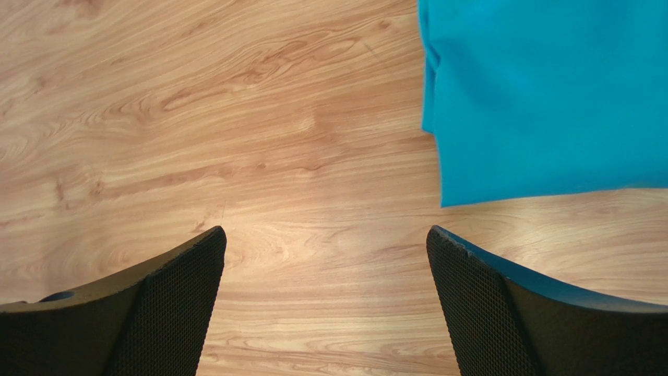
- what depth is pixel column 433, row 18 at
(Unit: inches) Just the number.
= 10.3
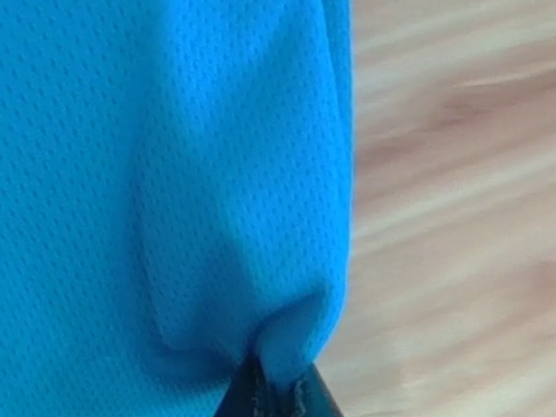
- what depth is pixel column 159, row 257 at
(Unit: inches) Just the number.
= 6.1
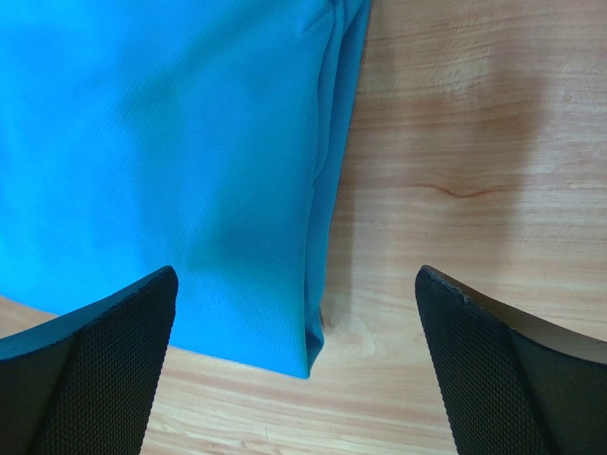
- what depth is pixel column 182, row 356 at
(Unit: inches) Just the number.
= 9.9
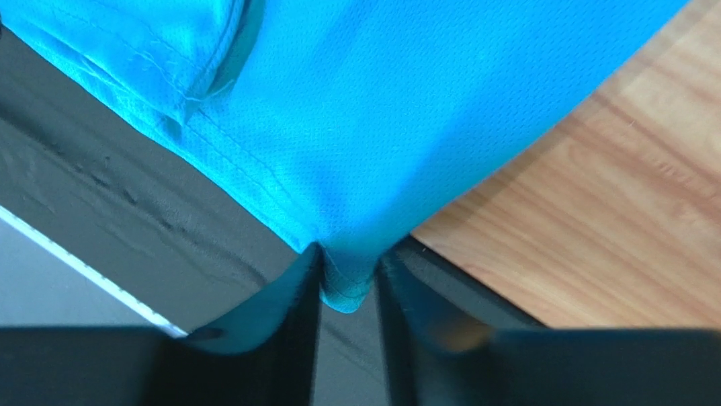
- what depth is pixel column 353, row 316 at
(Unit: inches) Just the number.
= 6.8
